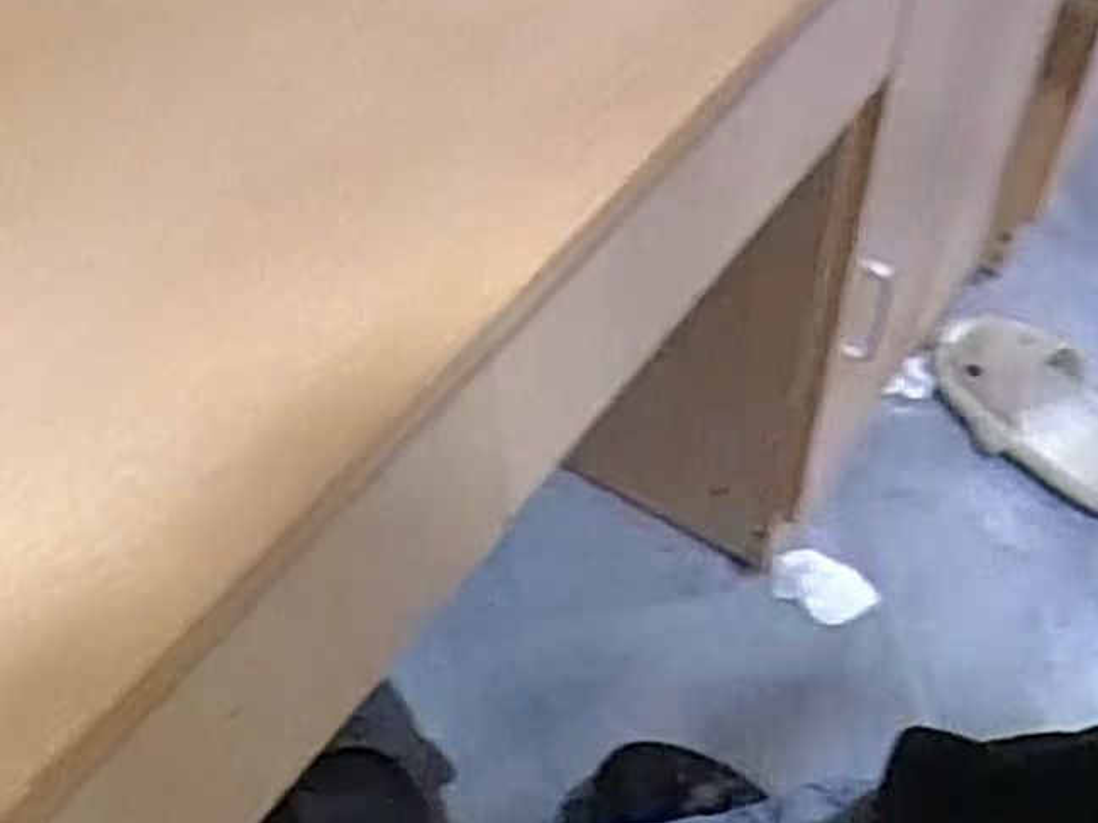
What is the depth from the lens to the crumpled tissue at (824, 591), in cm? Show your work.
Edge pixels: (775, 557), (867, 613)
True span across the line of sight ≈ 10.0 cm
Span in the image = √((867 - 775)² + (613 - 557)²) = 108 px
Focal length ≈ 1300 px
Depth = focal length × true span / span in the image = 1300 × 10.0 / 108 = 120.4 cm
